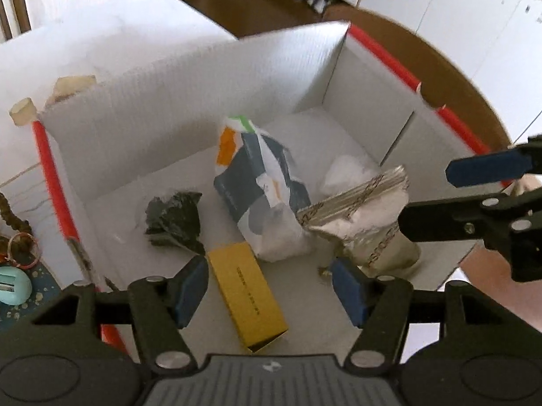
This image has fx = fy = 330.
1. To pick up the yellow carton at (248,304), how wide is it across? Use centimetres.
Maybe 3.1 centimetres.
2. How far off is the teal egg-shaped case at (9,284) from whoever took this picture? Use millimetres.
That's 184 millimetres.
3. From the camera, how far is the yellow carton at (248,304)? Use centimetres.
I'd say 20.3 centimetres.
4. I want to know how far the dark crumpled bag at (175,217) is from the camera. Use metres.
Somewhere near 0.240 metres.
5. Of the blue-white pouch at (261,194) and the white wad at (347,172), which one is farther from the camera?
The white wad, I'd say.
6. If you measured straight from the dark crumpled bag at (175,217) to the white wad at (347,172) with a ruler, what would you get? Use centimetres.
I get 15.5 centimetres.
